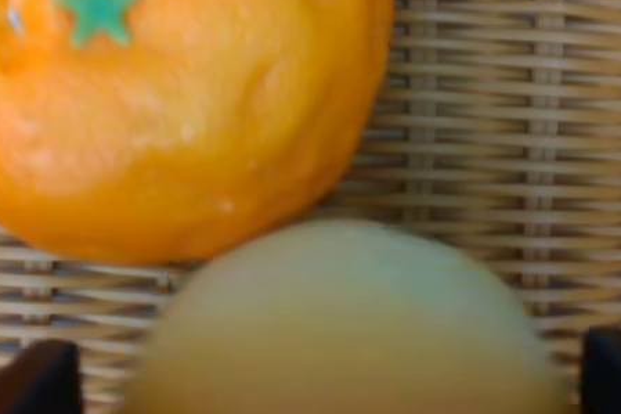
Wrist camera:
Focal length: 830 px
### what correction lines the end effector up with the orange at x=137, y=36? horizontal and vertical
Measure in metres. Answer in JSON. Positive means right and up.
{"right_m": -0.026, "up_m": 0.049}

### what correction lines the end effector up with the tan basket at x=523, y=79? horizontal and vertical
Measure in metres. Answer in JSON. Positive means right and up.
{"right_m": 0.040, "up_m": 0.026}

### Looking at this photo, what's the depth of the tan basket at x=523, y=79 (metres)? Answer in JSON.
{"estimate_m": 0.168}

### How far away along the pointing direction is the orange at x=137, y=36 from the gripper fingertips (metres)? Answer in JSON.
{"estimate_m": 0.006}

